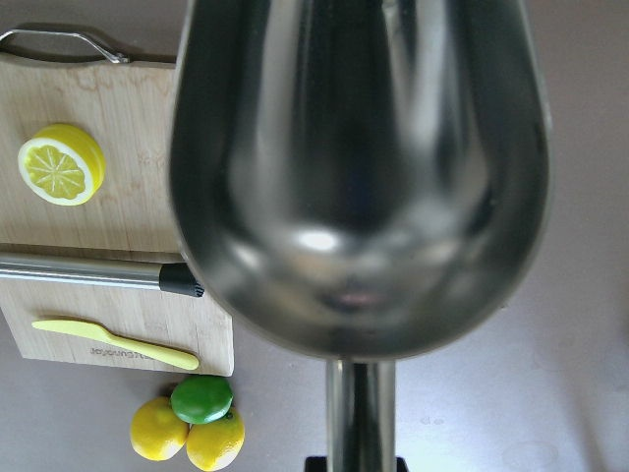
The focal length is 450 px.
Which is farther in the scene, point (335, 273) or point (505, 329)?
point (505, 329)

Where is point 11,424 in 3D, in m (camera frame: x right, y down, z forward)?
(-0.412, 0.257, 0.611)

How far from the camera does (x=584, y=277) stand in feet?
1.38

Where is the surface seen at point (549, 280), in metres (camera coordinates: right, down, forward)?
(0.219, 0.043, 0.424)

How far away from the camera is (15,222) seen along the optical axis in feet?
1.33

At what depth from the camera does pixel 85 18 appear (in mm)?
324

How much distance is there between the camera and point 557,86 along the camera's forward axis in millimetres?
330

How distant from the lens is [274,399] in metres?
0.55

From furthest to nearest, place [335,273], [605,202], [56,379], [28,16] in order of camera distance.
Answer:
[56,379]
[605,202]
[28,16]
[335,273]

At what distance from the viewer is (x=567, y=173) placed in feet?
1.20

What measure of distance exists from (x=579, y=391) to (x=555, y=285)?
164 millimetres

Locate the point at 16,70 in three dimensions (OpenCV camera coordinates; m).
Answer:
(-0.219, -0.120, 0.330)

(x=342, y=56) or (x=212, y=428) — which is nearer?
(x=342, y=56)

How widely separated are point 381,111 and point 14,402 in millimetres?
663

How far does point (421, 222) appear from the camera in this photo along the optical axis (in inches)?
4.69

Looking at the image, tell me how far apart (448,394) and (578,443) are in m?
0.19

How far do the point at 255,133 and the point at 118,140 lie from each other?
0.28m

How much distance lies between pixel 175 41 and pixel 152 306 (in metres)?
0.25

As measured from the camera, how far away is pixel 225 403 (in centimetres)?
49.9

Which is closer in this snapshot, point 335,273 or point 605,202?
point 335,273

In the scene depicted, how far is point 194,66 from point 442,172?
0.07 m

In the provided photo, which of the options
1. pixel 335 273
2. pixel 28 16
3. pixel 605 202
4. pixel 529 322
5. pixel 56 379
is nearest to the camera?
pixel 335 273

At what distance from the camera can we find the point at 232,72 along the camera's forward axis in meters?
0.12
